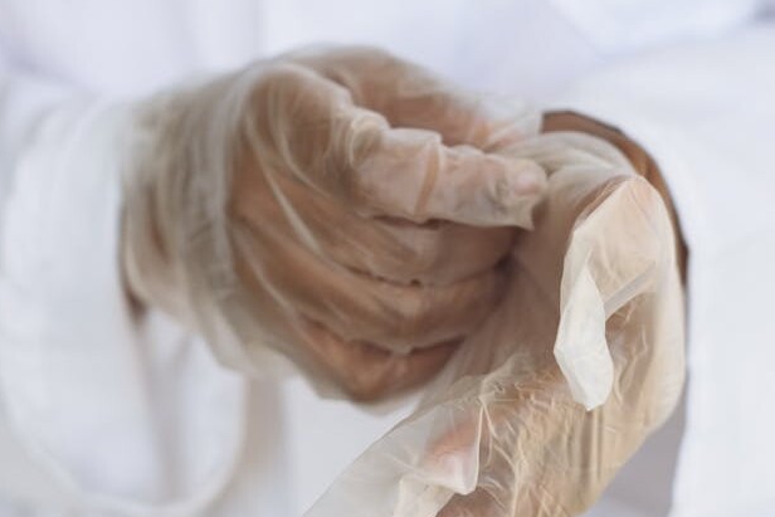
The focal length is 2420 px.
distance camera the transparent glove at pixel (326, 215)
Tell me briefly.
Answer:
72.9 cm.
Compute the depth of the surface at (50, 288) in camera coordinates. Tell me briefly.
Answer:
I'd say 81.3 cm.
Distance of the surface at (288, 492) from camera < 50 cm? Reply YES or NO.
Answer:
NO.
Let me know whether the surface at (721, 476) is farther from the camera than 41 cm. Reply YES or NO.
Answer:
YES.
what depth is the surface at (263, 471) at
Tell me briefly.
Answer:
The camera is 85.6 cm from the surface at (263, 471).
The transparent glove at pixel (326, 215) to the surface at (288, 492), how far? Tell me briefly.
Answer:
Around 15.7 cm, point to point.
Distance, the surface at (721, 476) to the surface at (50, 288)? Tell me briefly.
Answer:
Looks like 23.0 cm.
